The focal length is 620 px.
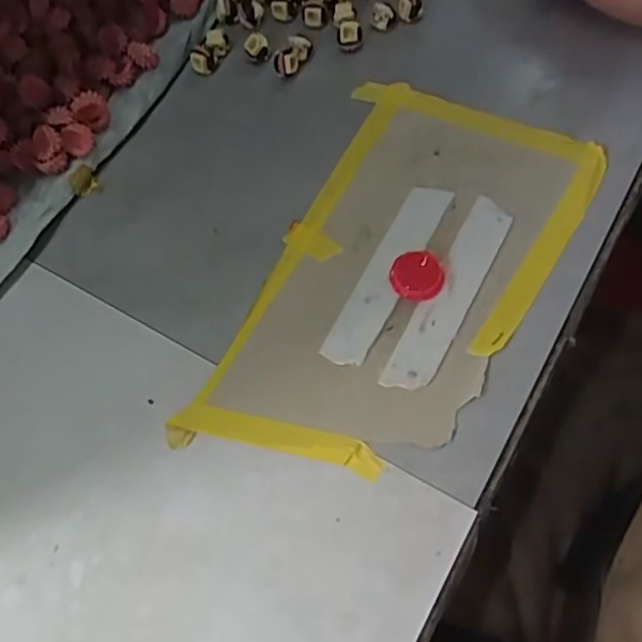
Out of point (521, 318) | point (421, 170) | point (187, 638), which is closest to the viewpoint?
point (187, 638)

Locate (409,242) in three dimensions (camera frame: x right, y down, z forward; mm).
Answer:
(48, -43, 342)

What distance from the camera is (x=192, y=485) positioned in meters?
0.312

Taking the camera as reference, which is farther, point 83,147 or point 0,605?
point 83,147

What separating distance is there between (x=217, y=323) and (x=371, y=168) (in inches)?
4.94

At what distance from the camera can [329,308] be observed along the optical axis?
1.120 feet

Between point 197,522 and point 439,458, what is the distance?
122 mm

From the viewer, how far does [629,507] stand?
14.46 inches

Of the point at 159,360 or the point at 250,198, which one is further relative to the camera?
the point at 250,198

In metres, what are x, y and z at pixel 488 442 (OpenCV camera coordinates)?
(0.081, 0.059, 0.302)

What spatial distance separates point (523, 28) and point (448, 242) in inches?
6.41

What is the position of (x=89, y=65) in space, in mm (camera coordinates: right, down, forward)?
(-143, -158, 385)

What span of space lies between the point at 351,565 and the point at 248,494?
60mm

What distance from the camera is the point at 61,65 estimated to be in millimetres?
376

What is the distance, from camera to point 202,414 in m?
0.324

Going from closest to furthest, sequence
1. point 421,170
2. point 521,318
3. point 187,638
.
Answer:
point 187,638
point 521,318
point 421,170

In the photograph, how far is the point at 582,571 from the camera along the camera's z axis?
1.205ft

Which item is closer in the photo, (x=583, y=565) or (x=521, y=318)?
(x=521, y=318)

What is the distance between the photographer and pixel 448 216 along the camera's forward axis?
0.347 metres

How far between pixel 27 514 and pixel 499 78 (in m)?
0.375

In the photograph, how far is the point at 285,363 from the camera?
13.01 inches

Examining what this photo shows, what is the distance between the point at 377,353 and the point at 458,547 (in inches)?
3.97

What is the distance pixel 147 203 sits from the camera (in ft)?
1.235
